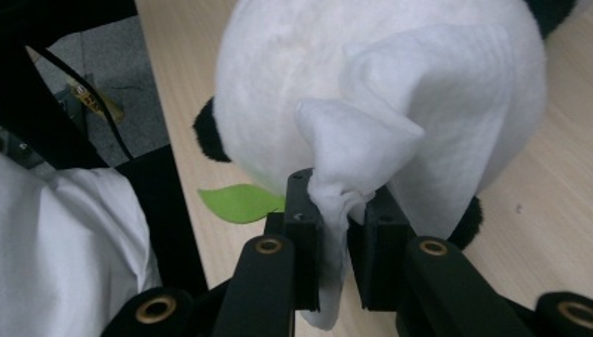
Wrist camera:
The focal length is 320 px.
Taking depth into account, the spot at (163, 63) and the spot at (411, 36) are 24.4 cm apart.
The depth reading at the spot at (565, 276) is 15.2 cm.
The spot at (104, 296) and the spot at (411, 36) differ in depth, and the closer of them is the spot at (411, 36).
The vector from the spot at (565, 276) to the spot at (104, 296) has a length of 31.2 cm.
